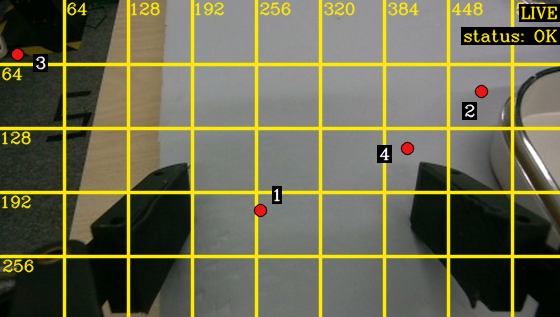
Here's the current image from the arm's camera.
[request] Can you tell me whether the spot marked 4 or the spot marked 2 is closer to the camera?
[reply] The spot marked 4.
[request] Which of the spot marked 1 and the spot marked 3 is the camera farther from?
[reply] The spot marked 3.
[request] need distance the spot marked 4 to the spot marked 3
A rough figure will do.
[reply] 57 inches.
